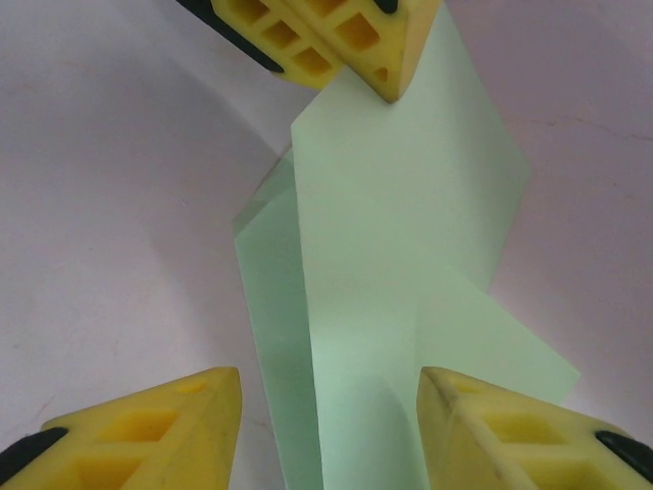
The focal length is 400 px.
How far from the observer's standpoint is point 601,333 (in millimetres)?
162

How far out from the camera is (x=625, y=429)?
14.6 cm

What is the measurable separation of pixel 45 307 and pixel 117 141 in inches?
2.71

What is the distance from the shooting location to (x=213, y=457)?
7.5 centimetres

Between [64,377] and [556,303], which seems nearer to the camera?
[64,377]

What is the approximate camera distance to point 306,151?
109mm

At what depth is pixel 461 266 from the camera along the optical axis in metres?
0.154

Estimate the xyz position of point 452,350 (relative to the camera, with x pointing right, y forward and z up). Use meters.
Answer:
(0.046, 0.143, -0.038)

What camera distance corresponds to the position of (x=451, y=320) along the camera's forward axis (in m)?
0.146

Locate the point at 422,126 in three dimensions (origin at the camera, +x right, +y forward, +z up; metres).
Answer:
(0.034, 0.137, 0.041)

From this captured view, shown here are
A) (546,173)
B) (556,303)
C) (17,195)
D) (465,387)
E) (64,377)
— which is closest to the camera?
(465,387)

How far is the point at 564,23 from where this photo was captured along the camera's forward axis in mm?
254

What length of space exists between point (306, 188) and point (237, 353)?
6.1 centimetres

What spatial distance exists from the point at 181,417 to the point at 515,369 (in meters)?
0.125

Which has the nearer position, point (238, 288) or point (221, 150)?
point (238, 288)

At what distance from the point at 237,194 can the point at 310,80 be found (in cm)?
5.6

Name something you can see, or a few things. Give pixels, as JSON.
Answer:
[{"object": "sheet", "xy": [408, 204]}]

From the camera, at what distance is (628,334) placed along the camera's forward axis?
164 mm
